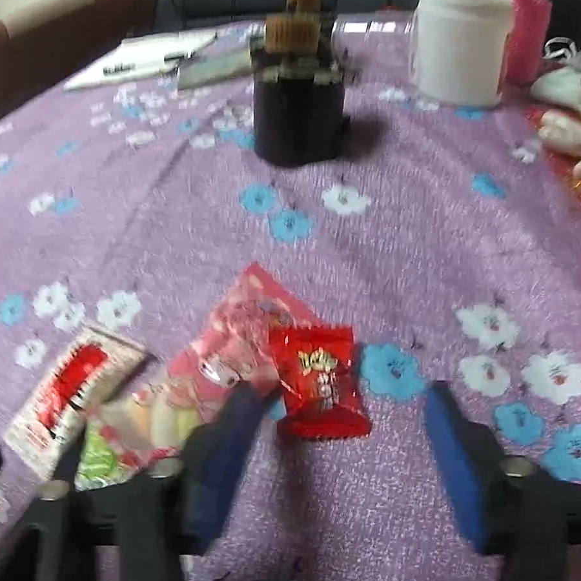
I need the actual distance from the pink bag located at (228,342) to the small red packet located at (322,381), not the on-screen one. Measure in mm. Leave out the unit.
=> 37
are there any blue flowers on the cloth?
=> yes, there are blue flowers printed on it.
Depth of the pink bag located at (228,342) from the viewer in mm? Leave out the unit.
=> 138
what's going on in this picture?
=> a gripper is reaching toward some small snack-style packets lying on a purple flowery cloth, with a dark container and a white tub further back.
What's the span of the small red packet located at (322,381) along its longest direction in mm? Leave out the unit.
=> 42
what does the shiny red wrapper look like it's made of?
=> it looks like shiny plastic or foil.
